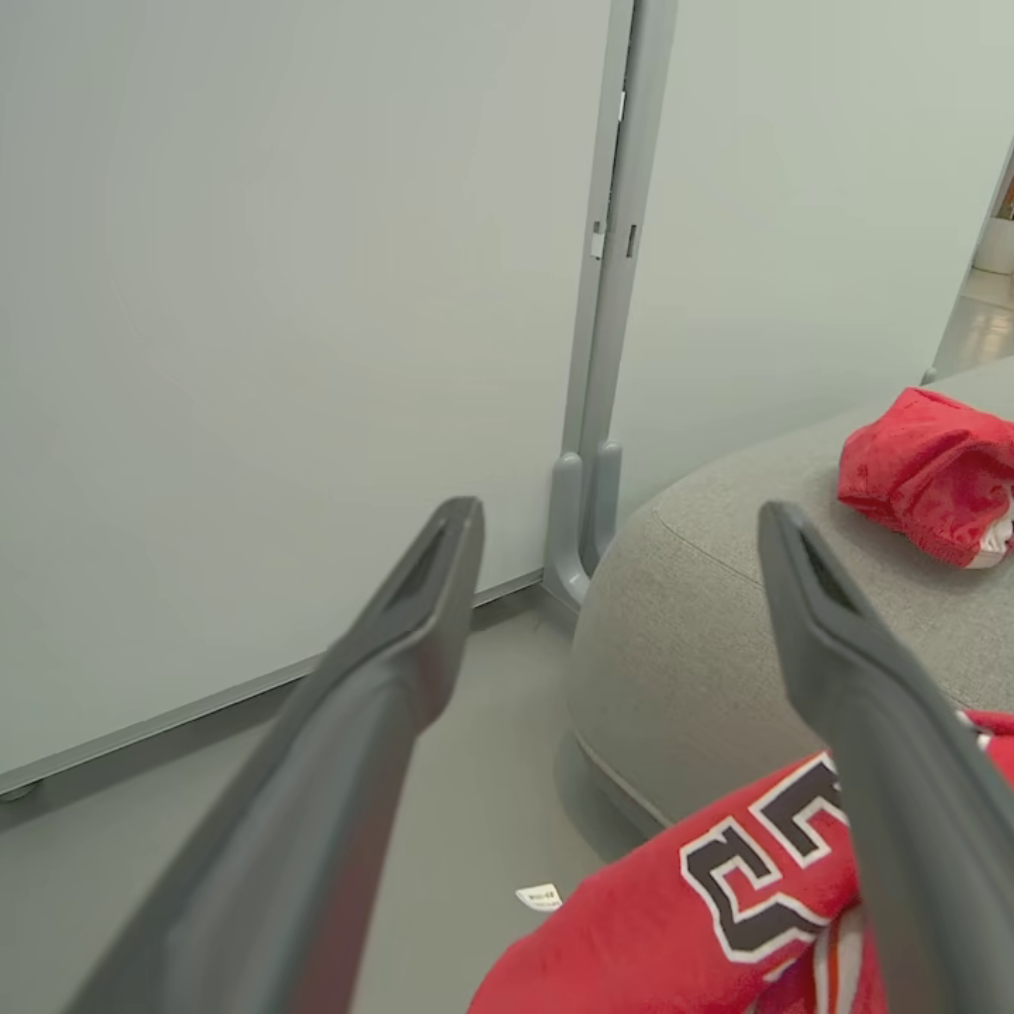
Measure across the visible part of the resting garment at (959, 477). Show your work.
Real size ≈ 9.3 cm
Edge pixels: (929, 555), (985, 413)
Apparent size = √((985 − 929)² + (555 − 413)²) = 153 px
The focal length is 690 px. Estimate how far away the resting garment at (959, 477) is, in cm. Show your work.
Depth = focal length × real size / apparent size = 690 × 9.3 / 153 = 41.9 cm
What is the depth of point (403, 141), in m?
0.53
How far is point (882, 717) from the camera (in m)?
0.07
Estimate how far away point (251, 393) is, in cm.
53.4
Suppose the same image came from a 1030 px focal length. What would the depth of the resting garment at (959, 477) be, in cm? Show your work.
Depth = focal length × real size / apparent size = 1030 × 9.3 / 153 = 62.6 cm
